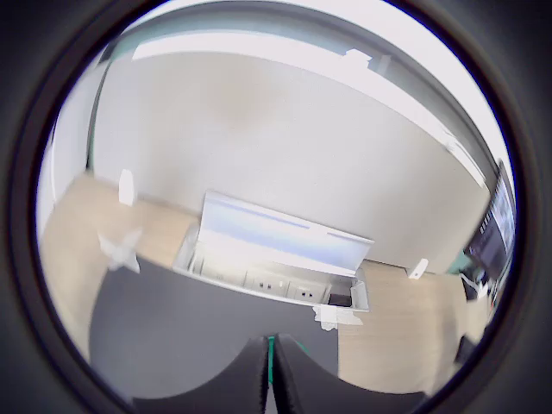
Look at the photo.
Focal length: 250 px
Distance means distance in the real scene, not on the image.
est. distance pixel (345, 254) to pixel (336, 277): 4.8 cm.
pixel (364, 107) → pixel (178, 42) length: 30.4 cm.
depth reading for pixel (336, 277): 44.3 cm.
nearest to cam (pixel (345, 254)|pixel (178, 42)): Pixel (178, 42).
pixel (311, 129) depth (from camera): 31.8 cm.
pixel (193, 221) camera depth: 44.1 cm.
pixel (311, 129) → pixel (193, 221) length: 27.3 cm.
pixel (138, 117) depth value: 31.4 cm.
